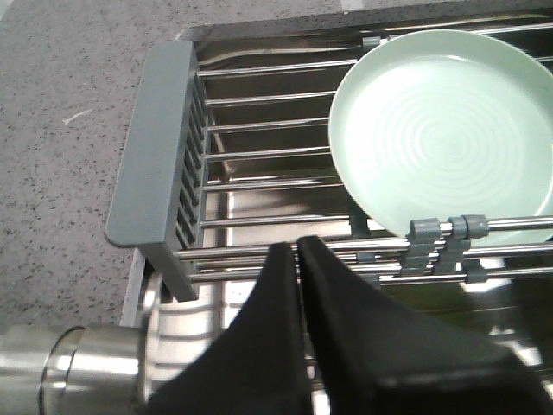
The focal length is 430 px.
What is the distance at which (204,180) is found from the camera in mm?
307

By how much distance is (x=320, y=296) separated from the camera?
0.086 metres

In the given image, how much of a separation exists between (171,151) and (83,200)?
7.2 cm

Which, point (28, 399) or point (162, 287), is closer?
point (28, 399)

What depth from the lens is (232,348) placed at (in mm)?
68

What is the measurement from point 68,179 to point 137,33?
16.4 cm

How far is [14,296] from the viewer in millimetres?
246

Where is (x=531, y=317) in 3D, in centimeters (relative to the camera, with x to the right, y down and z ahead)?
(23.2, 11.1, 37.1)

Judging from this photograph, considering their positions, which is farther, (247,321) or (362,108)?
(362,108)

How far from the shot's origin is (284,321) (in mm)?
75

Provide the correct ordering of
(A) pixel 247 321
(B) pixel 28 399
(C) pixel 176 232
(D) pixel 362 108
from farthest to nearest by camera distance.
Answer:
(D) pixel 362 108, (C) pixel 176 232, (B) pixel 28 399, (A) pixel 247 321

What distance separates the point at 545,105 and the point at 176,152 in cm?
26.3

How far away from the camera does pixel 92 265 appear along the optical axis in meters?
0.254

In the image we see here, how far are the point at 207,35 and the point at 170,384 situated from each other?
33.5 cm

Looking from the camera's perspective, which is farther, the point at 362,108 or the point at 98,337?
the point at 362,108

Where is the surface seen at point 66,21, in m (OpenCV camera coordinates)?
(-0.185, -0.159, 0.400)

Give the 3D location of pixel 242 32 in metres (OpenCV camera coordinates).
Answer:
(-0.019, -0.133, 0.357)

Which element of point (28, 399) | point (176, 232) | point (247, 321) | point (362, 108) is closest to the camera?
point (247, 321)

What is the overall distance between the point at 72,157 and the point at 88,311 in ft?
0.374

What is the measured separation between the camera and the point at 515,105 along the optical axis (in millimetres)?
315

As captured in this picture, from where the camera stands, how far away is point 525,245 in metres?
0.246

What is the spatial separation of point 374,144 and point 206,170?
12.6 centimetres

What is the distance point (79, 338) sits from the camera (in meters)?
0.189
